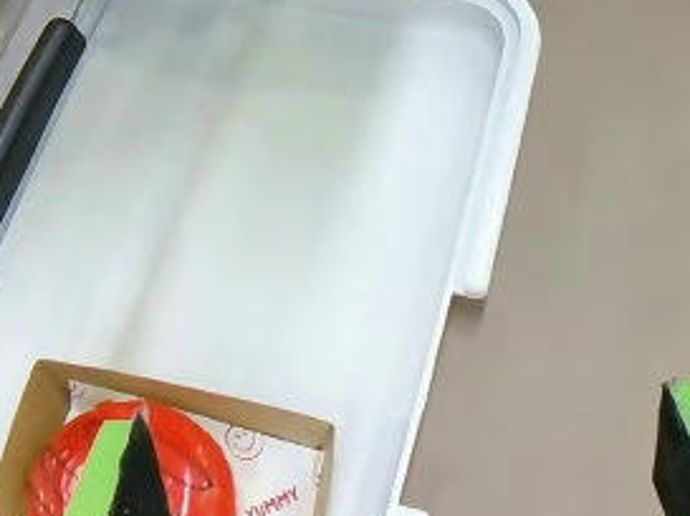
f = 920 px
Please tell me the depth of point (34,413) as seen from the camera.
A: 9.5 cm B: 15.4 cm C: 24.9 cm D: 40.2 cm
D
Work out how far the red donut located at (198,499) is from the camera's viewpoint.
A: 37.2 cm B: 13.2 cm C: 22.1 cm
A
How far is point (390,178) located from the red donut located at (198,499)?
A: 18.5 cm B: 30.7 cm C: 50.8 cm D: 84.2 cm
A
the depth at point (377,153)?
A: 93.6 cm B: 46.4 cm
B
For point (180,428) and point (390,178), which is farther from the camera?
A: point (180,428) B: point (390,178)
B
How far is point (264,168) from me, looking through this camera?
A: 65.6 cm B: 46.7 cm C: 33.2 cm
B
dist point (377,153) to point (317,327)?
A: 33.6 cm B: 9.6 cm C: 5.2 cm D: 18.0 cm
B
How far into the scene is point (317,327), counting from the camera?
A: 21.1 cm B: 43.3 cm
B
